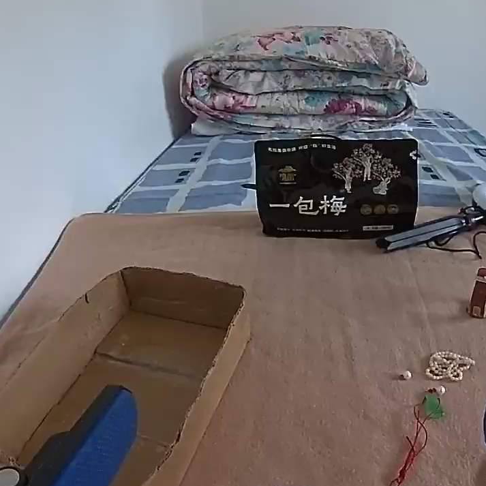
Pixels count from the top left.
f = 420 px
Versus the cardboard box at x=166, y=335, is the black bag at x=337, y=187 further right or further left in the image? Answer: right
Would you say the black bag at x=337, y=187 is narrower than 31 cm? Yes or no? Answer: yes
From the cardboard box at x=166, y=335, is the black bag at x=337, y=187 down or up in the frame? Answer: up
